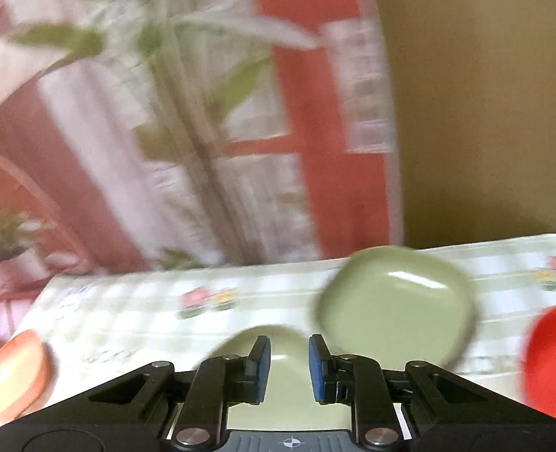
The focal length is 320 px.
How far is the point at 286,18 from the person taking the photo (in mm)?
275

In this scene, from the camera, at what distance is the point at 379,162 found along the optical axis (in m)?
0.35

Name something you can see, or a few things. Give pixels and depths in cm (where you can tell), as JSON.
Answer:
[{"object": "orange bowl", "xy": [15, 371]}, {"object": "wooden board", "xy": [496, 117], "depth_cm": 32.6}]

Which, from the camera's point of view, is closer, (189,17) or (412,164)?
(189,17)

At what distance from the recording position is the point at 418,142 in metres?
0.40

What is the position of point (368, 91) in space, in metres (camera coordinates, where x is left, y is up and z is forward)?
(-0.093, 0.143, 0.309)

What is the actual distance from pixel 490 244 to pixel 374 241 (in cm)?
16.1

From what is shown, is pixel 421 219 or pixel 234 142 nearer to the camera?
pixel 234 142

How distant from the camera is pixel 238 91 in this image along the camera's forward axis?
327mm

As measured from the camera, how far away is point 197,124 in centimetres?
35.4

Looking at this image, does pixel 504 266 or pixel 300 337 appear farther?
pixel 504 266

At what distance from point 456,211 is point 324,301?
26.5cm

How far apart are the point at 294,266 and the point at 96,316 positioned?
30.2 centimetres

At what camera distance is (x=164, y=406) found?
6.7 cm

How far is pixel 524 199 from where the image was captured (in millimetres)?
357

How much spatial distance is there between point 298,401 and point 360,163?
259 millimetres

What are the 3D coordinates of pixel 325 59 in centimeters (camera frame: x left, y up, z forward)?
(-4.6, 17.2, 29.6)

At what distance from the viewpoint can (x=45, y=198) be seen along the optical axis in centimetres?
43.2
